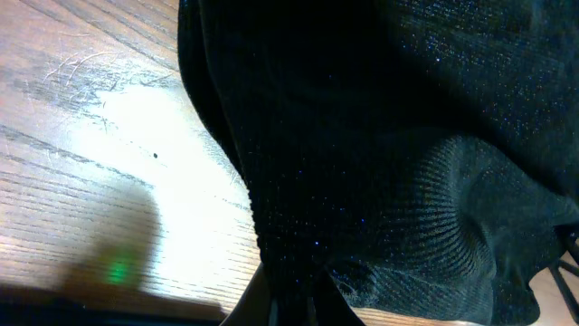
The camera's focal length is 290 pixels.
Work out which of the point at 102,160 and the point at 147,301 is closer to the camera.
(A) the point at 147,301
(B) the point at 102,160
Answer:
B
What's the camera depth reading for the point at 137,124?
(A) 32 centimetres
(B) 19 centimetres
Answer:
B
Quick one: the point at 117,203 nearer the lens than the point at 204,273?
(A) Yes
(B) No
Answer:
A
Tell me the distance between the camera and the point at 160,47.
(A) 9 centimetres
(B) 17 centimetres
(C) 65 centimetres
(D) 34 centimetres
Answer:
B
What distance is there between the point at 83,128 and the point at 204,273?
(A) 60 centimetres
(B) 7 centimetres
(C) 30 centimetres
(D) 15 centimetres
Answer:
D
